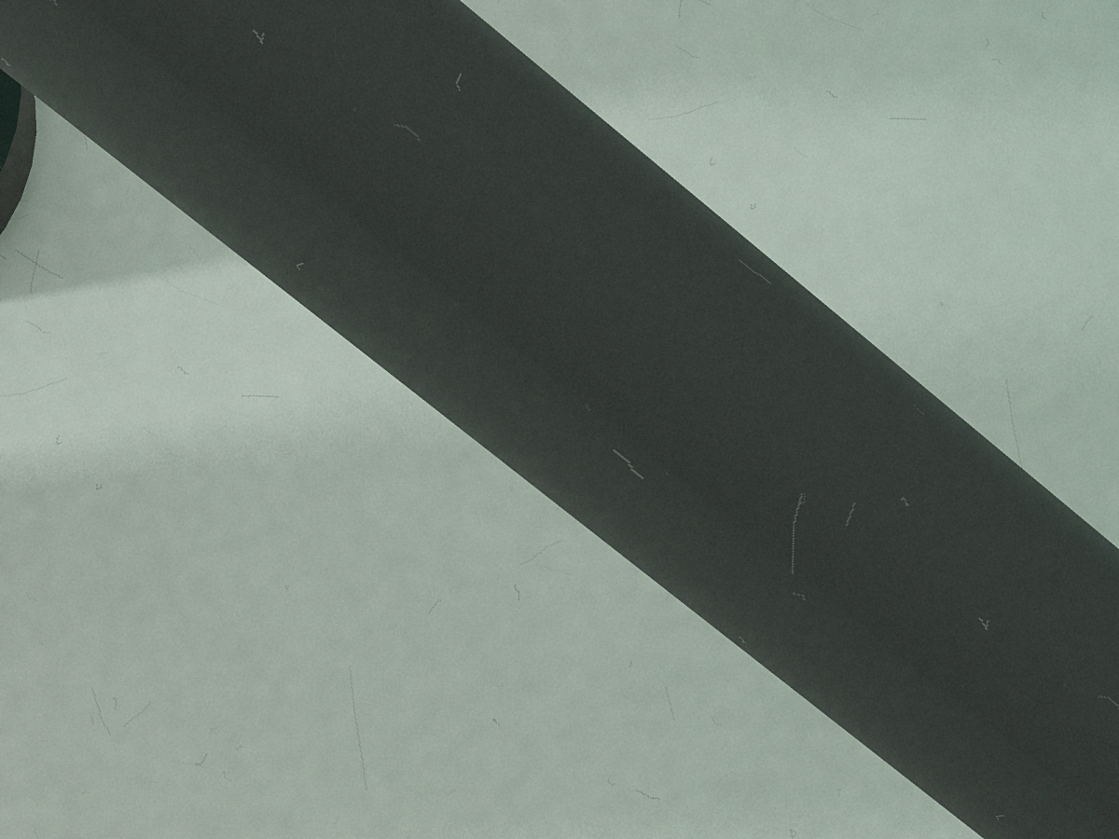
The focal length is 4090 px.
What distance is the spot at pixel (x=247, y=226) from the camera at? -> About 0.606 m.
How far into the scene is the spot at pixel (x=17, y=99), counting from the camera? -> Close to 0.872 m.
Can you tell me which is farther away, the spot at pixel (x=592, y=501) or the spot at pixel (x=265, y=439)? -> The spot at pixel (x=265, y=439) is deeper.
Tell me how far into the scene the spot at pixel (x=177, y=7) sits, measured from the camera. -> 0.585 m or so.
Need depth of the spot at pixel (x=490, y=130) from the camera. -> It's 0.605 m away.
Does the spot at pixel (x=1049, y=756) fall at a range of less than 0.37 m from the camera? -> no
